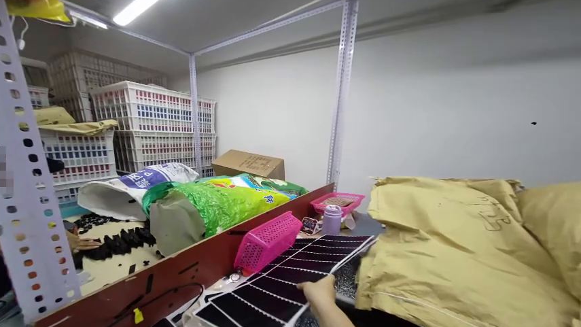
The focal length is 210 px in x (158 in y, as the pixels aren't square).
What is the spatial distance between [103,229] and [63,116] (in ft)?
3.440

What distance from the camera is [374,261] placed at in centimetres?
52.8

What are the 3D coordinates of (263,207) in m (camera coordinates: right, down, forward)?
(-0.097, 0.202, 0.721)

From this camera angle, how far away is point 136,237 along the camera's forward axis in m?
0.788

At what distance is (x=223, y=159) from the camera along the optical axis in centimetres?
162.2

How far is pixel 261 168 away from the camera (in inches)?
62.41

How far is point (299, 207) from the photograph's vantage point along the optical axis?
0.951 meters

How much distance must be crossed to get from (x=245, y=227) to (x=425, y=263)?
427 mm

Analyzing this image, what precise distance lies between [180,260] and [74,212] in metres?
1.072

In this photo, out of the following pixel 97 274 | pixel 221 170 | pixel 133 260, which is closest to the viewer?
pixel 97 274

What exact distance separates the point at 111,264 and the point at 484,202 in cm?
122.6

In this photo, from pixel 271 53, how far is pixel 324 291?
2422mm

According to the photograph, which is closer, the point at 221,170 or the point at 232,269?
the point at 232,269

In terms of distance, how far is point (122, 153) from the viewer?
1.479 meters

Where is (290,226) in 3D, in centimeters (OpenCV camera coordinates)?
(-0.5, 27.8, 69.7)

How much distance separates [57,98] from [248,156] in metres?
1.879

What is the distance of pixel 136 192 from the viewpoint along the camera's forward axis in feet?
3.301

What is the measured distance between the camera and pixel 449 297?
40.2 cm

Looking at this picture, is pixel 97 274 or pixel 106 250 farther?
pixel 106 250

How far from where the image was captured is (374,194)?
0.933 metres

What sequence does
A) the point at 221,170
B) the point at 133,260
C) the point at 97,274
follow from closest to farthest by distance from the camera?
the point at 97,274 < the point at 133,260 < the point at 221,170

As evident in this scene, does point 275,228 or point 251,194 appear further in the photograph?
point 251,194

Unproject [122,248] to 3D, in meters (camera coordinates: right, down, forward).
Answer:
(-0.623, 0.420, 0.691)
